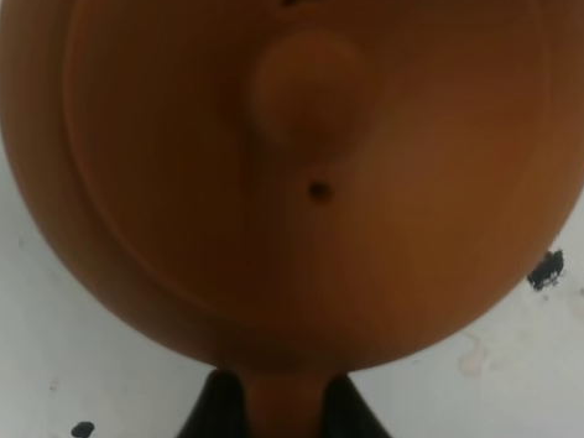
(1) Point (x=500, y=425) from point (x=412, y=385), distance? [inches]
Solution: Looks like 1in.
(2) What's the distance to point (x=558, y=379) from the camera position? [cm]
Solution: 21cm from the camera.
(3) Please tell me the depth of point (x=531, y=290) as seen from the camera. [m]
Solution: I'd estimate 0.21m.
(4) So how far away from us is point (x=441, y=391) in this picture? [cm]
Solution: Roughly 22cm from the viewpoint.
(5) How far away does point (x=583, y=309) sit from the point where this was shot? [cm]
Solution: Its depth is about 20cm.
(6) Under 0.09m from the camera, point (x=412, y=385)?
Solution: No.
